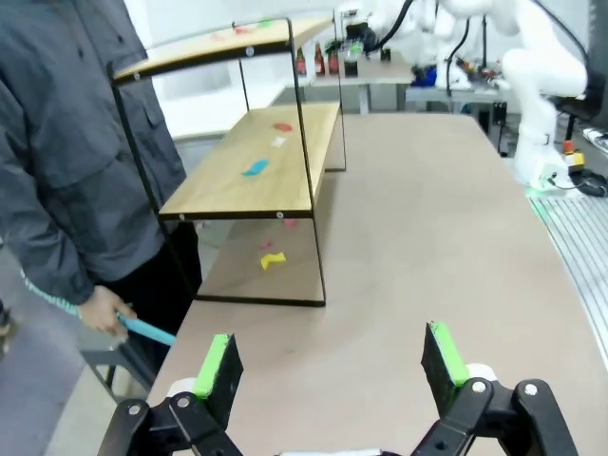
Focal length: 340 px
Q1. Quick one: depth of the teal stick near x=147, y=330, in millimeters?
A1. Roughly 654 millimetres

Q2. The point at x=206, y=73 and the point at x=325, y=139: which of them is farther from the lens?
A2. The point at x=206, y=73

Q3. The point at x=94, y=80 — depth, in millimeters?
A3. Roughly 479 millimetres

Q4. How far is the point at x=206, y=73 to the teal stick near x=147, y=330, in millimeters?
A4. Roughly 2133 millimetres

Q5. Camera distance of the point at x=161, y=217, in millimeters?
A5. Roughly 417 millimetres

